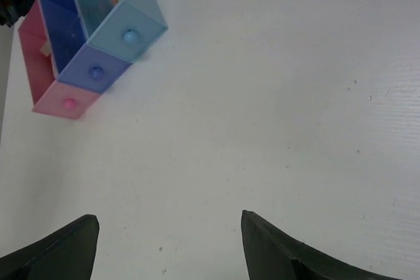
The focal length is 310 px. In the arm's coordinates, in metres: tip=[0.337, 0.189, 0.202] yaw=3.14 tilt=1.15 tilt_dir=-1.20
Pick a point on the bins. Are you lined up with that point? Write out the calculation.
Bins: at (96, 66)
Where the gripper would land if it went straight down: (298, 220)
Error right in the picture ~ -0.235 m
Error up in the picture ~ 0.211 m
Picture right, in the arm's axes = (cos(yaw), sin(yaw)) = (cos(3.14), sin(3.14)) = (-1.000, 0.002)
Picture up, in the arm's axes = (-sin(yaw), cos(yaw)) = (-0.002, -1.000)
Move = error right * picture right + error up * picture up = -0.235 * (-1.000, 0.002) + 0.211 * (-0.002, -1.000) = (0.235, -0.211) m
Target = tip + move = (0.337, 0.189) + (0.235, -0.211) = (0.572, -0.022) m
Length of the move = sqrt(0.235**2 + (-0.211)**2) = 0.316 m
Lined up (within 0.02 m)? 0.316 >= 0.02, so no
